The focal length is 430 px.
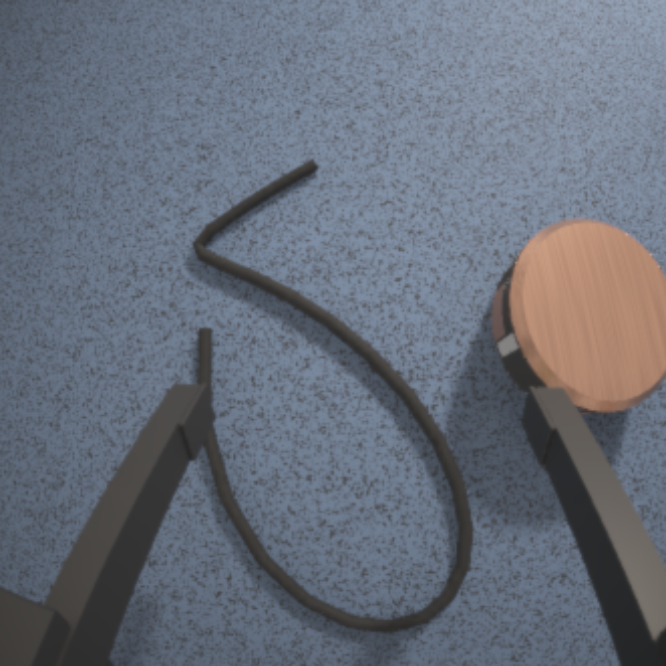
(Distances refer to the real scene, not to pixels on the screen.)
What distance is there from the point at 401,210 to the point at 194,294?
10.8cm

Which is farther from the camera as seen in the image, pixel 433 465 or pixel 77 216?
pixel 77 216

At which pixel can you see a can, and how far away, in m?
[586,316], 0.147 m

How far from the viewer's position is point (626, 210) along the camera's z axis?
0.192 meters

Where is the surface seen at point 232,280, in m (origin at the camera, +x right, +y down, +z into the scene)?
(-0.048, -0.025, 0.200)

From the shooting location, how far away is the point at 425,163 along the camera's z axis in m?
0.206

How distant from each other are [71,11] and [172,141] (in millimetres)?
273

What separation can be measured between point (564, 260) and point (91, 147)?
0.278 m

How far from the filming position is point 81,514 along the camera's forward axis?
18.1 cm

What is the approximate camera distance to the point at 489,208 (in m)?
0.197

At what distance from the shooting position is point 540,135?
0.206m

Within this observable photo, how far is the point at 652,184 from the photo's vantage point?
0.195 metres

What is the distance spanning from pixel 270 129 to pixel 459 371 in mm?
163

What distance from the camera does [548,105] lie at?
211mm

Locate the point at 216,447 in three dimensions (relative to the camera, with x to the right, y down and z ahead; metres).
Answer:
(-0.052, 0.049, 0.178)

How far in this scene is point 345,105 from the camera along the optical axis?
219 mm
